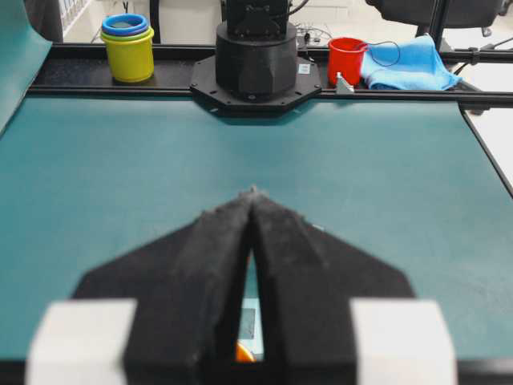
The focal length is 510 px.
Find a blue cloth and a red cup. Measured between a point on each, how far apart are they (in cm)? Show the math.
Blue cloth: at (409, 64), depth ~ 90.3 cm
Red cup: at (347, 57), depth ~ 82.5 cm
Offset across the image ~ 12.5 cm
Depth offset = 90.3 - 82.5 = 7.8 cm
Straight-line distance = sqrt(offset across the image**2 + depth offset**2) = sqrt(12.5**2 + 7.8**2) = 14.7 cm
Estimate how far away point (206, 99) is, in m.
0.799
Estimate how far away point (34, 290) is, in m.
0.481
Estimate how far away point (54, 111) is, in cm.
80.0
